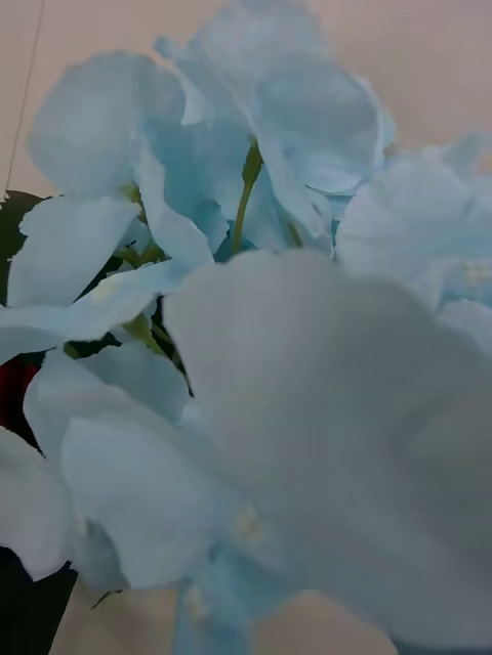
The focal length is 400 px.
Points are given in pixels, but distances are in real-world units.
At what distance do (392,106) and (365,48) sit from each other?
0.022m

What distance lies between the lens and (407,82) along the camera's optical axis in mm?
135

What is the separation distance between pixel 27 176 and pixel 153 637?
19.8cm

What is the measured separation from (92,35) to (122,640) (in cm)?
24.6

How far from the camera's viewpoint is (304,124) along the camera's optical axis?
100 mm

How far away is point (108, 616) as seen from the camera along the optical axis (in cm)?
17.1

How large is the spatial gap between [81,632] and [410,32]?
267mm

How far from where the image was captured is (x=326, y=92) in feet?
0.311

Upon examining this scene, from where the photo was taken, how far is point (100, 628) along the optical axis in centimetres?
17.2

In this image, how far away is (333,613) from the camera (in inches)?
6.11

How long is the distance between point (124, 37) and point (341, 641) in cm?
24.6

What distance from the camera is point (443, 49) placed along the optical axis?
132 mm

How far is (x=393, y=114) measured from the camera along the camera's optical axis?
0.136 m

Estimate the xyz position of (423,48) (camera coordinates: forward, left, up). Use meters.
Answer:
(0.133, -0.061, 0.094)

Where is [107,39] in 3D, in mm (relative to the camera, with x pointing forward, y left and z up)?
(150, 50, 109)

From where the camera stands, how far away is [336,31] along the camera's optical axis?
5.39 inches

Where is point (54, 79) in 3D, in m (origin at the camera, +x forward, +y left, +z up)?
(0.154, 0.072, 0.097)

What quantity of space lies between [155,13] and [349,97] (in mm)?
98
